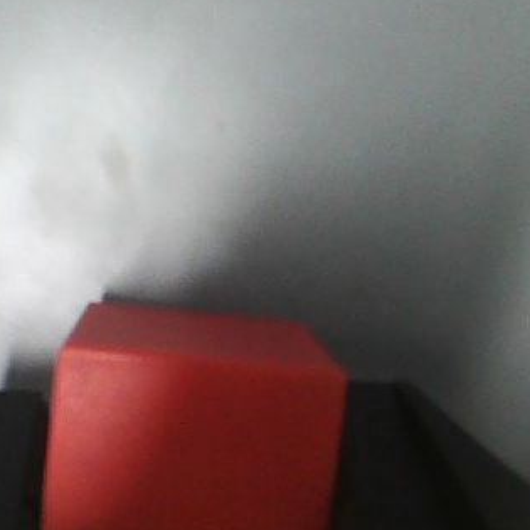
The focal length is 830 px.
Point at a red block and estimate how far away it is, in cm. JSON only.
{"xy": [197, 423], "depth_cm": 9.5}
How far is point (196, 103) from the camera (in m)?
0.147
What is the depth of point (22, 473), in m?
0.092
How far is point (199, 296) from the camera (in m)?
0.145
